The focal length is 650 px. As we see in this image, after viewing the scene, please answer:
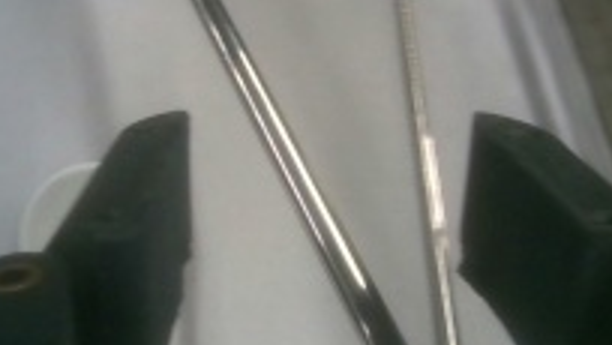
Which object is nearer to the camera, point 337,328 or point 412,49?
point 337,328

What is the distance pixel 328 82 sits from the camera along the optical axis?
0.228 meters

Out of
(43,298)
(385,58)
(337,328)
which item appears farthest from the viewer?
(385,58)

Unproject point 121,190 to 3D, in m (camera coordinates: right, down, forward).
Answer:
(-0.023, 0.002, 0.079)

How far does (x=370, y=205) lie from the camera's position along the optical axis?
0.222 metres

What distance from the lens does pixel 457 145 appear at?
23.3cm

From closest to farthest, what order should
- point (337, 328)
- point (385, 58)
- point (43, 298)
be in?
point (43, 298) → point (337, 328) → point (385, 58)

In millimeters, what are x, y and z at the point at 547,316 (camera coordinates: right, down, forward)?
(28, 17, 80)

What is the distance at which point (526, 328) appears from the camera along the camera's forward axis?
0.085m

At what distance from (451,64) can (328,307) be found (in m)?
0.098

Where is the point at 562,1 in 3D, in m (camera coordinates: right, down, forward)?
(0.097, -0.065, 0.249)

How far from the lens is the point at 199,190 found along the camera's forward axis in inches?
8.29

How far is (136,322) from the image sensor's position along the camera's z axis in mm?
73

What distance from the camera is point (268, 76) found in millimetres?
224

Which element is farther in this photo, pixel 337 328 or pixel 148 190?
pixel 337 328

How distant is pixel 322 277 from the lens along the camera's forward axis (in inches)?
8.41

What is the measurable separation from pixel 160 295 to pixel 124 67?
0.149 metres

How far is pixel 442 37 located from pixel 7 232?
163 millimetres

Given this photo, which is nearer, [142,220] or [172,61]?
[142,220]

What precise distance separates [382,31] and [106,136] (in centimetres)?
10.5

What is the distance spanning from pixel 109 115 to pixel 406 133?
101mm

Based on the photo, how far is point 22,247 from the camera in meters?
0.179

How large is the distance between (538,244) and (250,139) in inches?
5.73
